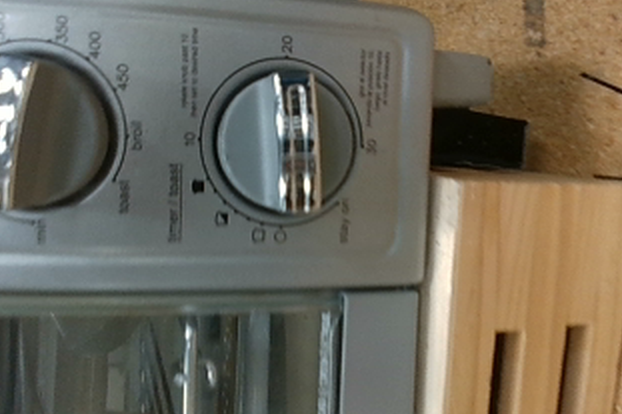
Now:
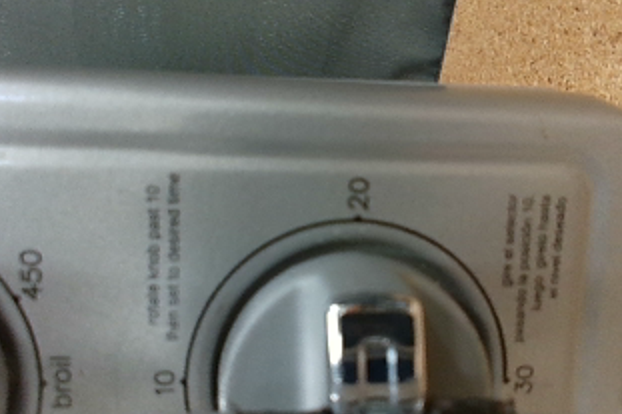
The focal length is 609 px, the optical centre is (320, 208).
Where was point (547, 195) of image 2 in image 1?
[380, 50]
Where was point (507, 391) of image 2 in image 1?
[362, 152]
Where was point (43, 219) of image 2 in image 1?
[129, 48]
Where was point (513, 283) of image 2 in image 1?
[364, 95]
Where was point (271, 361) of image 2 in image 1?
[244, 124]
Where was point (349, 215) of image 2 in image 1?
[282, 55]
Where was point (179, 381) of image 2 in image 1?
[197, 138]
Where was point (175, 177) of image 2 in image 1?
[195, 30]
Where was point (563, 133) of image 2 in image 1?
[387, 19]
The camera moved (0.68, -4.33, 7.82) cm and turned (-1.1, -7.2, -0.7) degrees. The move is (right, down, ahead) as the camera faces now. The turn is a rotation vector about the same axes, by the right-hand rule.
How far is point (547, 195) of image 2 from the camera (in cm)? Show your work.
In image 1: (380, 50)
Lens distortion: small
Corrected for the turn = (380, 50) rotated by (1.1, 7.2, 0.7) degrees = (461, 35)
Disparity in y = 35 - 195 = -160 px
Pixels from centre = 35 - 208 = -173 px
Depth = (focal length * move down - pixels from centre * move ahead) / disparity = (609 * (-4.33) - (-173) * 7.82) / (-160) = (-2636.97 - (-1352.86)) / (-160) = -1284.11 / (-160) = 8.0 cm
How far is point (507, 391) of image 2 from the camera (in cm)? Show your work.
In image 1: (362, 152)
Lens distortion: small
Corrected for the turn = (362, 152) rotated by (1.1, 7.2, 0.7) degrees = (441, 140)
Disparity in y = 140 - 391 = -251 px
Pixels from centre = 140 - 208 = -68 px
Depth = (focal length * move down - pixels from centre * move ahead) / disparity = (609 * (-4.33) - (-68) * 7.82) / (-251) = (-2636.97 - (-531.76)) / (-251) = -2105.21 / (-251) = 8.4 cm
